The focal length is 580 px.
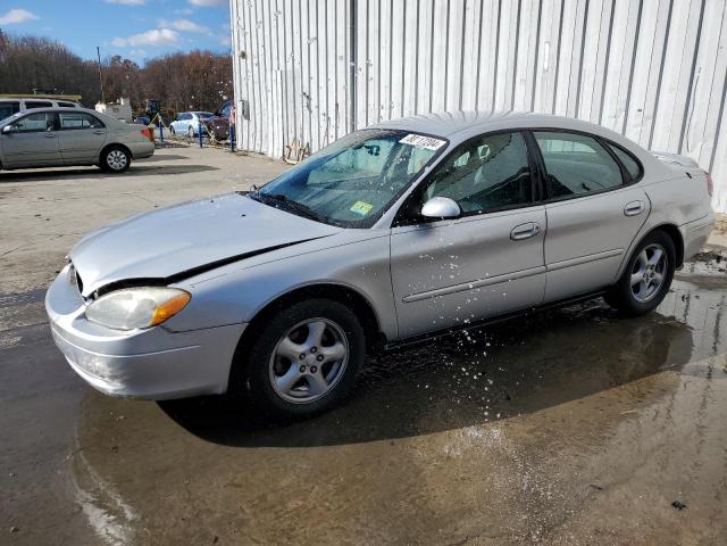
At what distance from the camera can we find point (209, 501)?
8.07ft

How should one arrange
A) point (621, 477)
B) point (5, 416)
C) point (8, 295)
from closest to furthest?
point (621, 477), point (5, 416), point (8, 295)

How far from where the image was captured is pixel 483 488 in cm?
254

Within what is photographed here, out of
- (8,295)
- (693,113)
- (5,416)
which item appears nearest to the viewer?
(5,416)

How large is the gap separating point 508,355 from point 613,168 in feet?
5.05

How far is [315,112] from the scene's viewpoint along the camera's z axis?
13.9 meters

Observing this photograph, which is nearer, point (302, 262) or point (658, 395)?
point (302, 262)

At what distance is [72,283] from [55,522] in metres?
1.31

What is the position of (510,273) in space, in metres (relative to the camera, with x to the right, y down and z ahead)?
(0.90, 0.00, 3.52)

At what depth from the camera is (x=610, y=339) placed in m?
4.10

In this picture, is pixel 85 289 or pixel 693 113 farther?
pixel 693 113

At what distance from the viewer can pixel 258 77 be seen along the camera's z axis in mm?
16547

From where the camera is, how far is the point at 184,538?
2.24 metres

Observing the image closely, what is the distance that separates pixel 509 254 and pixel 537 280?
327 millimetres

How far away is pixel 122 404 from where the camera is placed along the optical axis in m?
3.25

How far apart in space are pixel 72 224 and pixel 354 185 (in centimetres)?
591

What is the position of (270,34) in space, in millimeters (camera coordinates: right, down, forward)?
(-2460, -6324, 15367)

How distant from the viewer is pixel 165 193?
419 inches

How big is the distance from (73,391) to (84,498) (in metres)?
1.09

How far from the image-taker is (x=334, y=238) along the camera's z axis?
299 centimetres

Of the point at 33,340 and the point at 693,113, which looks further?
the point at 693,113

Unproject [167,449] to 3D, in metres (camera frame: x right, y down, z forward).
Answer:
(-0.95, 0.86, 2.82)

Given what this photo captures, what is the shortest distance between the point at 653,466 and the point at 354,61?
1101 centimetres
